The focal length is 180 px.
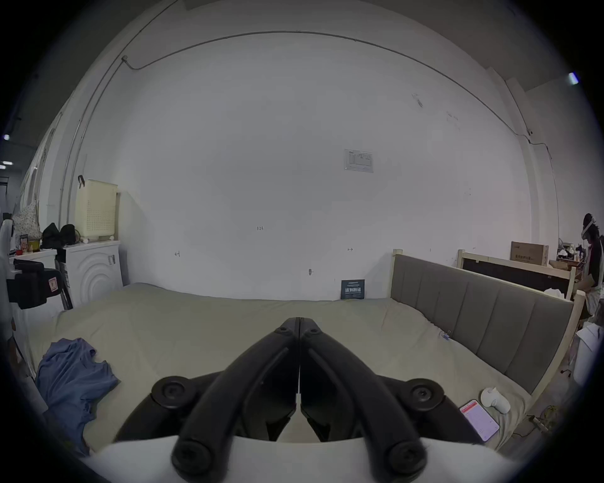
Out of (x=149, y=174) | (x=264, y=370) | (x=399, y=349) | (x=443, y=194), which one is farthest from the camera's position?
(x=443, y=194)

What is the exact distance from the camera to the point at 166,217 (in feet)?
3.582

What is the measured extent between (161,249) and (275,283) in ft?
3.051

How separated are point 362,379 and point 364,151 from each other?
138.0 centimetres

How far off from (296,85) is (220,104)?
0.624 meters

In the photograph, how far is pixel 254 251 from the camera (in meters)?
1.148

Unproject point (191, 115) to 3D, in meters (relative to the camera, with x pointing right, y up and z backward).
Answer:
(-0.916, 1.044, -1.047)

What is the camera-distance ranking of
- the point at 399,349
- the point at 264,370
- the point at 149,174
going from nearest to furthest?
the point at 264,370
the point at 399,349
the point at 149,174

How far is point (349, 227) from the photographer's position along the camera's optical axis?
46.54 inches

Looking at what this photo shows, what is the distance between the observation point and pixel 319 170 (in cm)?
114.4

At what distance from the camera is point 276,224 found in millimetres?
1148

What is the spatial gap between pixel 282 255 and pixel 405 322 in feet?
2.703

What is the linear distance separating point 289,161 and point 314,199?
1.018ft

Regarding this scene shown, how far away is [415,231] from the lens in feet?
3.980

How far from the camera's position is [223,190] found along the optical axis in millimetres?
1110

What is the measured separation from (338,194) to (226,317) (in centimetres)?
100.9

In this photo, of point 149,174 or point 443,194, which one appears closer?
point 149,174

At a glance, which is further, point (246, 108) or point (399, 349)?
point (246, 108)

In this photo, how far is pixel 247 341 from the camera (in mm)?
630

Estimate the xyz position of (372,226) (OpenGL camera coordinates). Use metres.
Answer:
(0.495, 0.107, -1.191)

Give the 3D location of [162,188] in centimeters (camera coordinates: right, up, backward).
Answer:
(-107.8, 41.1, -107.5)

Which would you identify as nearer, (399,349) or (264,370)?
(264,370)

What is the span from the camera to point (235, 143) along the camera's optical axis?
1.092 metres
